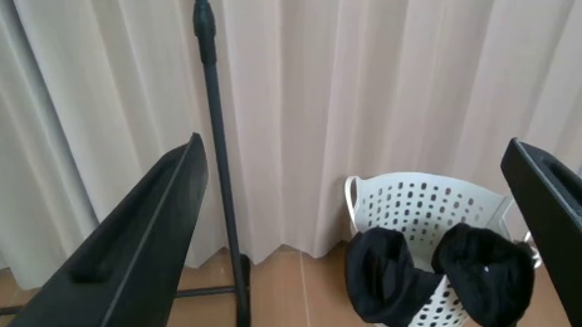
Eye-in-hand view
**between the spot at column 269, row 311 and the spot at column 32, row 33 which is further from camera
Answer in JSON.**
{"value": "spot at column 269, row 311"}

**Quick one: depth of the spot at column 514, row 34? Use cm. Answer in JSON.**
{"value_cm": 89.8}

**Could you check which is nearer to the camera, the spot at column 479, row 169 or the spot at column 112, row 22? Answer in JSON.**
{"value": "spot at column 112, row 22"}

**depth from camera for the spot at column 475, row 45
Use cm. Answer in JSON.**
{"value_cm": 91.7}

